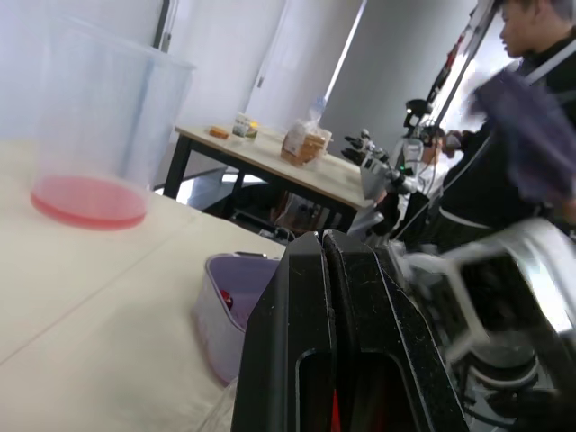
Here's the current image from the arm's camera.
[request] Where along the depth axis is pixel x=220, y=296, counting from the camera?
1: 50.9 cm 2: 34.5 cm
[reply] 2
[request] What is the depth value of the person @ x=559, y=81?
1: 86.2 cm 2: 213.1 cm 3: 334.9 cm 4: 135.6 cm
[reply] 1
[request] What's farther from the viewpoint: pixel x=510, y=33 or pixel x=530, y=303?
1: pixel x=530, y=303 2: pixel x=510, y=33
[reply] 2
